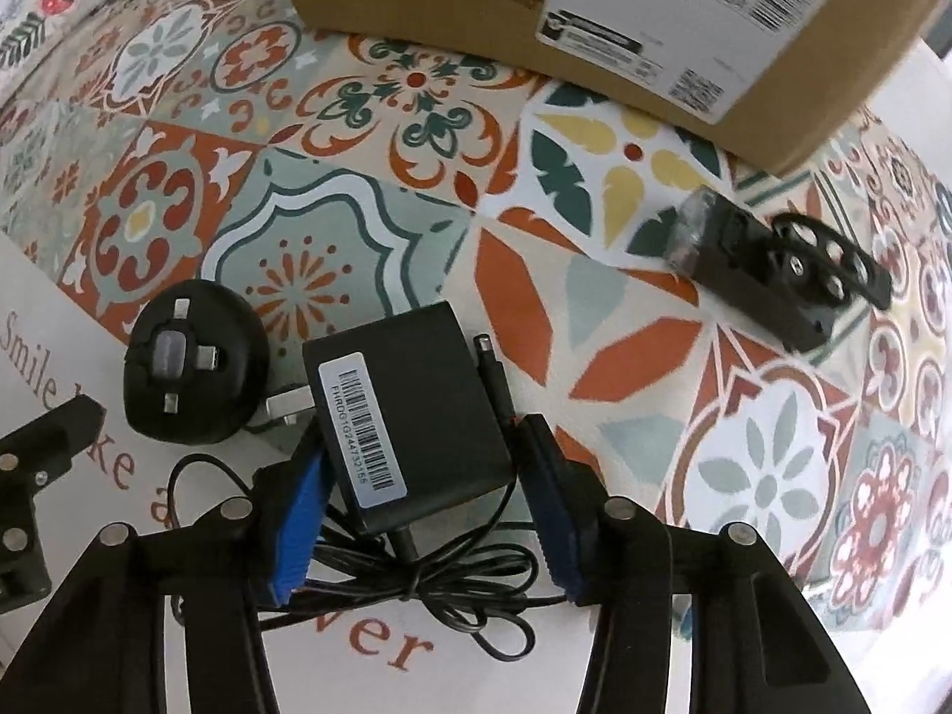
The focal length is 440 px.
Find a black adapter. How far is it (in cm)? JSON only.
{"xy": [410, 425], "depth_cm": 10.0}
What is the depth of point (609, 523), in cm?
6.9
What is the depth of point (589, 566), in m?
0.063
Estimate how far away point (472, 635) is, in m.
0.114
